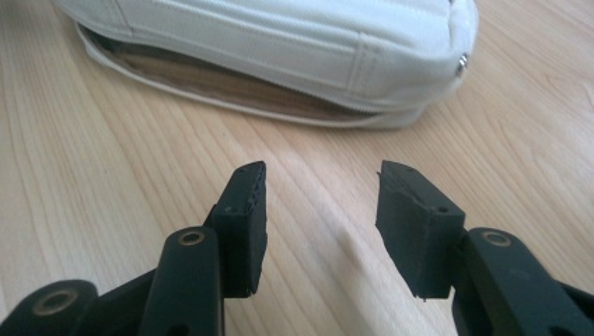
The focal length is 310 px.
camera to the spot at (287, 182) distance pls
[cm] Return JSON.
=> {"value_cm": 15.1}
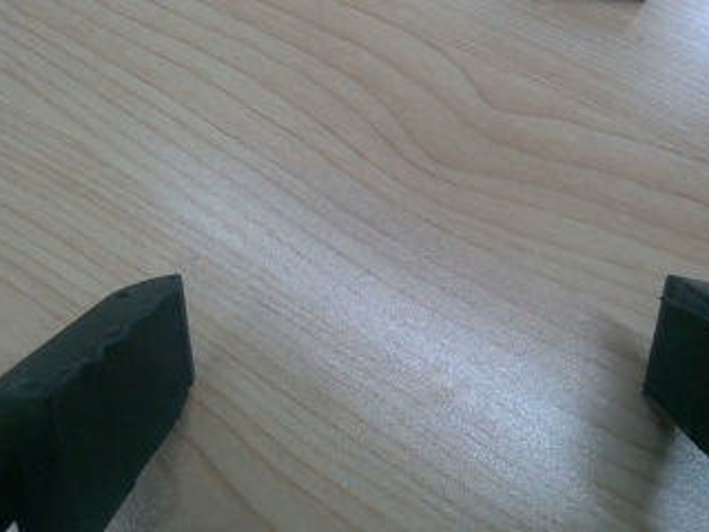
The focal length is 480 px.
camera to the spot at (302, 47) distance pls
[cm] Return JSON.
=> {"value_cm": 14.2}
